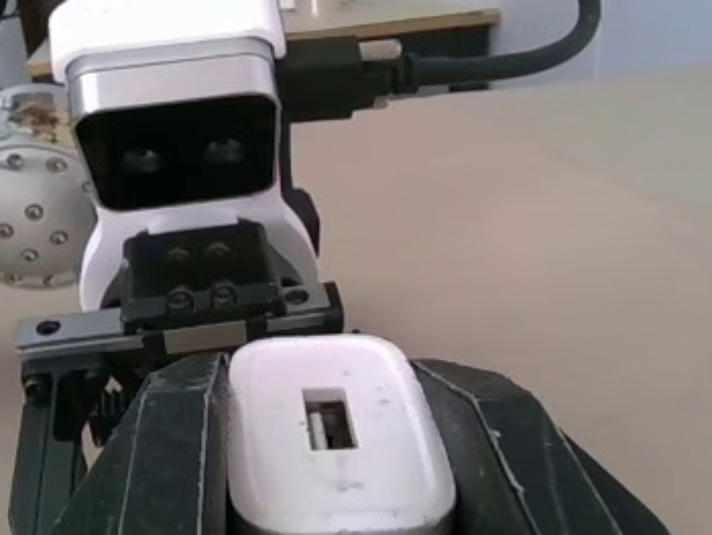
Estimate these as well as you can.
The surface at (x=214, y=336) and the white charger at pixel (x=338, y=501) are eleven centimetres apart.
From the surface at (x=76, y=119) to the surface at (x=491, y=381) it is ten centimetres.
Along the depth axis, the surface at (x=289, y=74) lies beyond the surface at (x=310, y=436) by ten centimetres.
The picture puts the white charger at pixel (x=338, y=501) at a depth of seven centimetres.
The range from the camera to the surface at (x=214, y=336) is eighteen centimetres.
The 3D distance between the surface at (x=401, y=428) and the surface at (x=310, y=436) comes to one centimetre.
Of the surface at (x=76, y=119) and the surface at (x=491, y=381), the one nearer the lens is the surface at (x=491, y=381).
